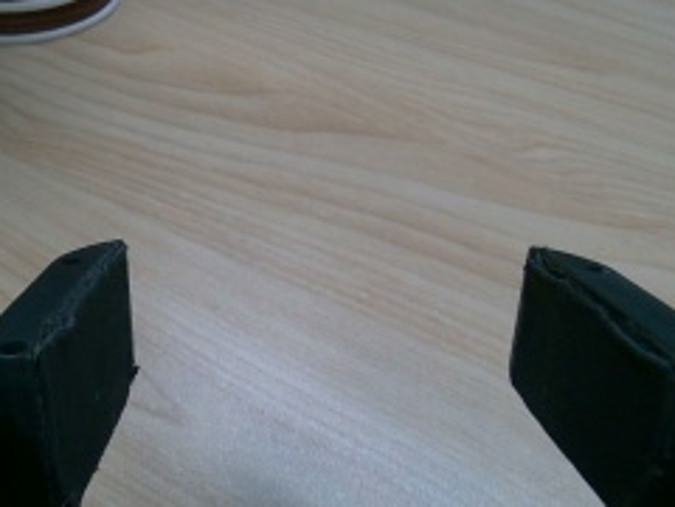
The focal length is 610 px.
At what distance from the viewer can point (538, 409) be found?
98 mm

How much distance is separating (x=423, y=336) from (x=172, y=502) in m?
0.078

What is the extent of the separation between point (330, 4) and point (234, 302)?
0.182m

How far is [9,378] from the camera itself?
64 mm

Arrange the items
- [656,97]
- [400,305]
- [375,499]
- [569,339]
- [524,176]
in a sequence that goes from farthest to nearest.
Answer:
[656,97], [524,176], [400,305], [375,499], [569,339]

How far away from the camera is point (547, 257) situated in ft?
0.326

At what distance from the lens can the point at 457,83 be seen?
258 mm

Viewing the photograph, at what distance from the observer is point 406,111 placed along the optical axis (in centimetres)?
23.9

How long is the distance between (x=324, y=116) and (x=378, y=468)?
0.439 ft

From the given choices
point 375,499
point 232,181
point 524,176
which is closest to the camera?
point 375,499

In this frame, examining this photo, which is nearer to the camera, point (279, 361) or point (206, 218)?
point (279, 361)

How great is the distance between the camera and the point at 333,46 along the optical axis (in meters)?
0.264

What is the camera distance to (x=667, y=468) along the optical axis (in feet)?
0.244

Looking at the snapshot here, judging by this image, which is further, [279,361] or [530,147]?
[530,147]

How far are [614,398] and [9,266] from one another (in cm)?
15.1

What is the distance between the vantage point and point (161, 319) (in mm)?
159

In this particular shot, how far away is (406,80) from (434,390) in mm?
143

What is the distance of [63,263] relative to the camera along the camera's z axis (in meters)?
0.087

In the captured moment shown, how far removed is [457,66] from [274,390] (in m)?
0.175

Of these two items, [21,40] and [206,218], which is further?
[21,40]

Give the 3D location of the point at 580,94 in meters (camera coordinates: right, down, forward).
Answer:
(0.099, -0.066, 0.265)

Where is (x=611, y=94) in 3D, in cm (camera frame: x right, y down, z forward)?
(11.3, -6.6, 26.8)

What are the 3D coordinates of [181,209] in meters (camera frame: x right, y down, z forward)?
(-0.049, -0.014, 0.187)
